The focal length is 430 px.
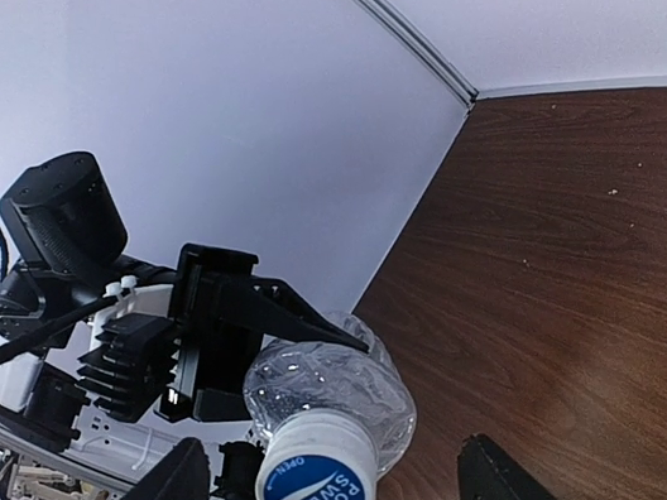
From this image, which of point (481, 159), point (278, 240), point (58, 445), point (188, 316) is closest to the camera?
point (188, 316)

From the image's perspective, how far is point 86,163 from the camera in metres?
0.21

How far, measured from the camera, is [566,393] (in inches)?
14.37

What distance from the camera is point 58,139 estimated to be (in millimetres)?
536

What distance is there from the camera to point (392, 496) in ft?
1.50

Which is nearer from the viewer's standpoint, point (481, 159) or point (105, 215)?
point (105, 215)

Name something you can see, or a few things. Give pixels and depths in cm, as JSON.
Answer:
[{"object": "white cap", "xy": [315, 477], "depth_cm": 9.8}]

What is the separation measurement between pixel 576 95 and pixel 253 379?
2.028ft

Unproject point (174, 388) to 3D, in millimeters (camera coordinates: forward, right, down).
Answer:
(210, -84, 74)

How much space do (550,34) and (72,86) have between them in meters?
0.71

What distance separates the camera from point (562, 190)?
493 mm

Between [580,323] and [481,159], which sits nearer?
[580,323]

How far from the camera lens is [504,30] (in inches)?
22.38

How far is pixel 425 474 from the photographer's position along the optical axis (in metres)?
0.44

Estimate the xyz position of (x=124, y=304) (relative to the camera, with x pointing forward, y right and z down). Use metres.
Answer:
(0.178, -0.094, 0.026)

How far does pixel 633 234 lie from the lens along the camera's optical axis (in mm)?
383

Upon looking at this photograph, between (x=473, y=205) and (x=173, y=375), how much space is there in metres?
0.53

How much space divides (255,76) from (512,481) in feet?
2.21
